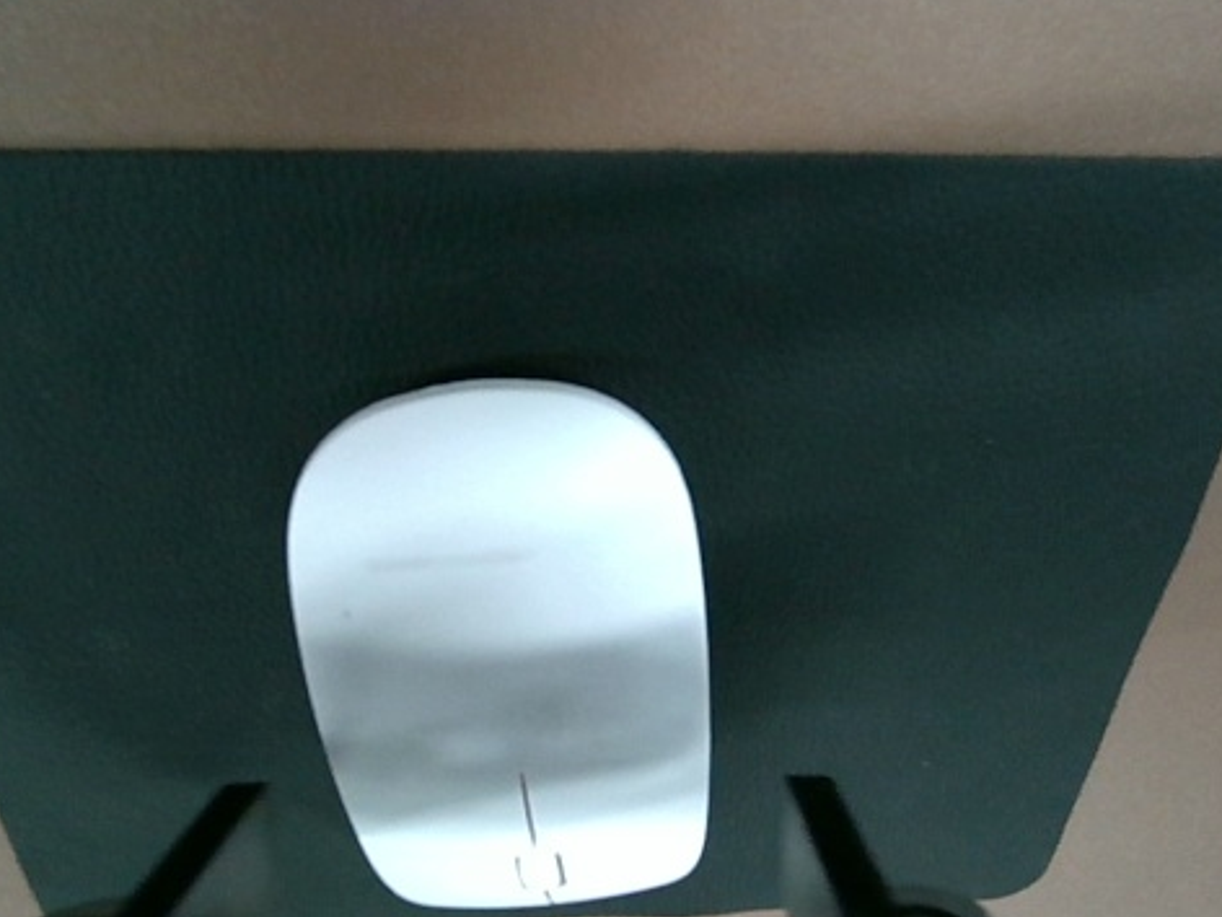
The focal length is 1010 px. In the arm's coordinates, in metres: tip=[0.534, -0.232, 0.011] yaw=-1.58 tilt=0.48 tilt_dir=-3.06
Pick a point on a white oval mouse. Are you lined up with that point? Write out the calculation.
White oval mouse: at (498, 563)
Where the gripper would land: (532, 810)
Offset right in the image ≈ -0.002 m
Offset up in the image ≈ 0.051 m
Image right, in the arm's axes = (cos(yaw), sin(yaw)) = (cos(-1.58), sin(-1.58)) = (-0.009, -1.000)
Image up, in the arm's axes = (-sin(yaw), cos(yaw)) = (1.000, -0.009)
Move = offset right × image right + offset up × image up = -0.002 × (-0.009, -1.000) + 0.051 × (1.000, -0.009) = (0.051, 0.002) m
Target = tip + move = (0.534, -0.232) + (0.051, 0.002) = (0.585, -0.230) m
Length of the move = √(0.051² + 0.002²) = 0.051 m
Lined up (within 0.02 m)? 0.051 ≥ 0.02, so no
